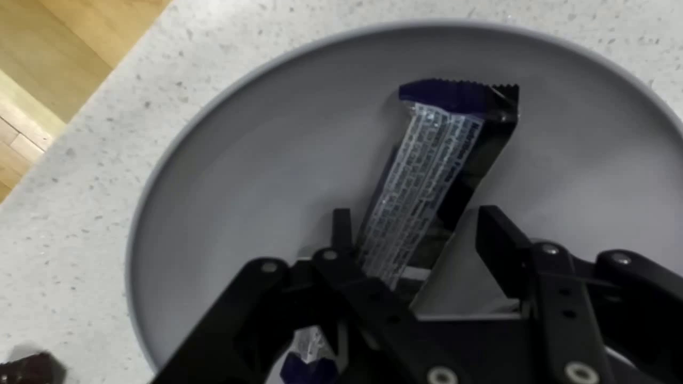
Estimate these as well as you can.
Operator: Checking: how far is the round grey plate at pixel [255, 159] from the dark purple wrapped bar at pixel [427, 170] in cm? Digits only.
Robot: 7
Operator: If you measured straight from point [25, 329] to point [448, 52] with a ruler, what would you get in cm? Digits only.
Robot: 25
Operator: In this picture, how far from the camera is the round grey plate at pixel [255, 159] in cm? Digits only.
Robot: 16
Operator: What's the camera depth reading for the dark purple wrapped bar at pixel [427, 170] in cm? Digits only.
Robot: 15
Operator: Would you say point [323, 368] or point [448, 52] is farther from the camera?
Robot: point [323, 368]
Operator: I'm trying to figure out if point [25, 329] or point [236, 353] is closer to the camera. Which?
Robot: point [236, 353]
